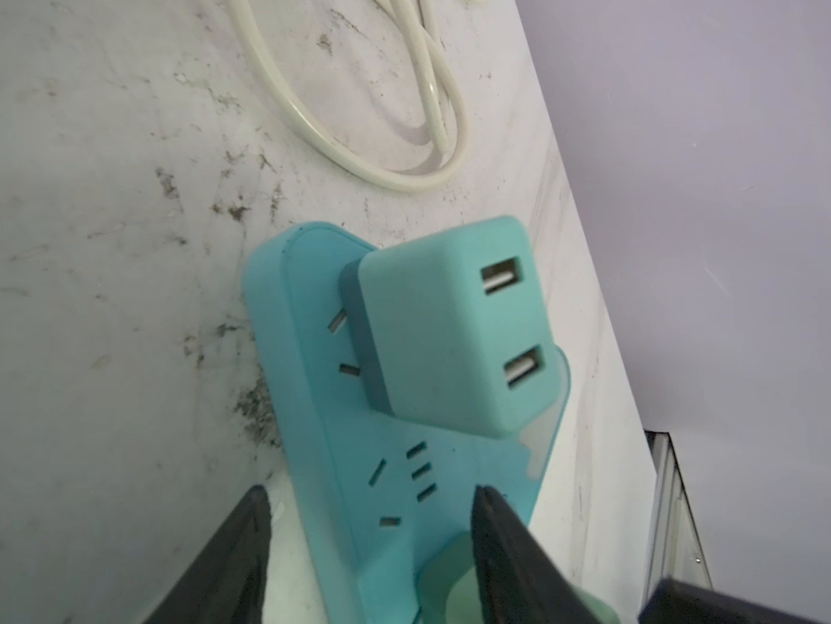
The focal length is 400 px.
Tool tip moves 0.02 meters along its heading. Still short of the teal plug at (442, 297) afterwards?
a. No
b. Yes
a
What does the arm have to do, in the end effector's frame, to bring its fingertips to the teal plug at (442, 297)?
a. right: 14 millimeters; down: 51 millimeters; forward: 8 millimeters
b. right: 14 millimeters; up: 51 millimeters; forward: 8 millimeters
b
